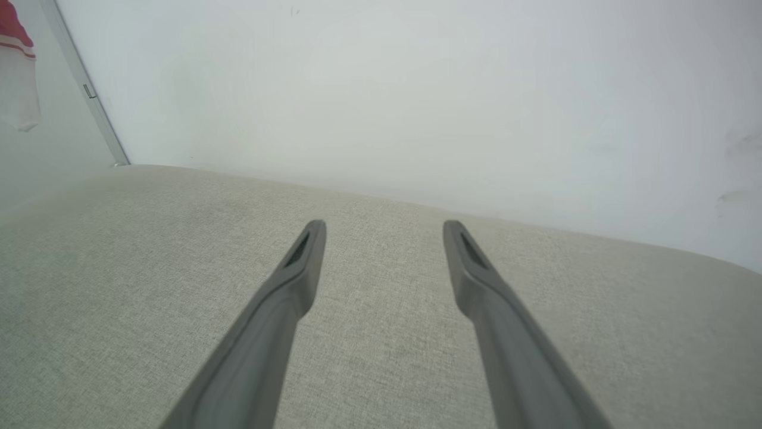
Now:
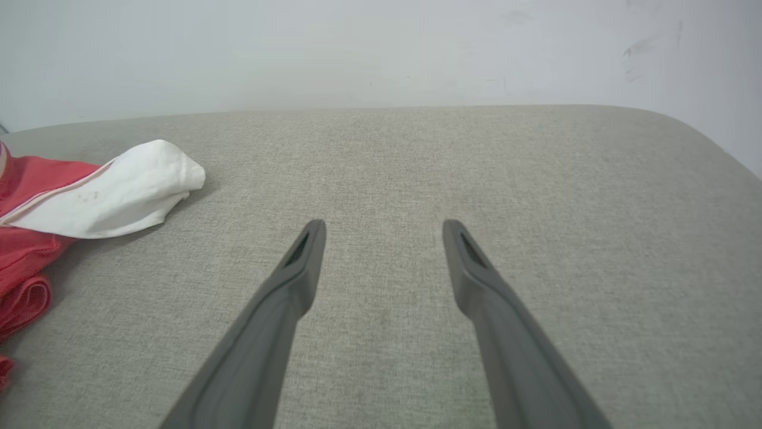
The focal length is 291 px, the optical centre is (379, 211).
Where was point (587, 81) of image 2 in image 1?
[675, 217]
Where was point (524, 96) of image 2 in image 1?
[607, 219]
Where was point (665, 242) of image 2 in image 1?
out of view
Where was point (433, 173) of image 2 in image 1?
[537, 312]
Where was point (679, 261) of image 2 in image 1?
out of view
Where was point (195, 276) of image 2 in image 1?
[317, 380]
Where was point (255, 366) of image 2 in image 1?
on the gripper
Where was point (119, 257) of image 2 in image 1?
hidden
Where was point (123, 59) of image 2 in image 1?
[245, 122]
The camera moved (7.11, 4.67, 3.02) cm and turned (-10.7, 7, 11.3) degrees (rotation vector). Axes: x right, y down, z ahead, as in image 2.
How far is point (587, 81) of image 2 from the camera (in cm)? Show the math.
Same point in image 1: (675, 217)
Lens distortion: too large to triangulate
Depth by eye ≈ 48.0 cm
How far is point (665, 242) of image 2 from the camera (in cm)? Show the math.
Same point in image 1: out of view, so can't triangulate
Depth by eye ≈ 18.7 cm
